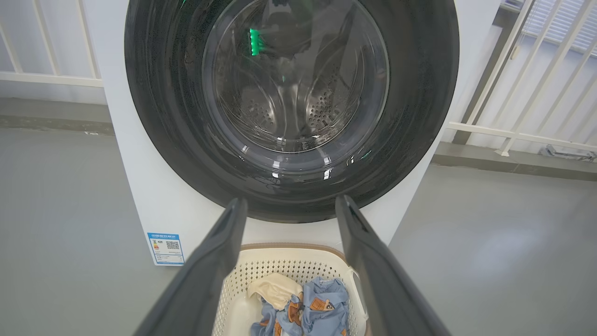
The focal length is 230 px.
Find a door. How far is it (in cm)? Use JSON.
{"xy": [420, 117], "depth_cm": 34.2}
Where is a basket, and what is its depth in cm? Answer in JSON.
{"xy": [289, 265], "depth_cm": 49.4}
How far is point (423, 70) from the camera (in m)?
0.313
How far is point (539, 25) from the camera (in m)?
0.957
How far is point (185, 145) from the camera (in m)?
0.353
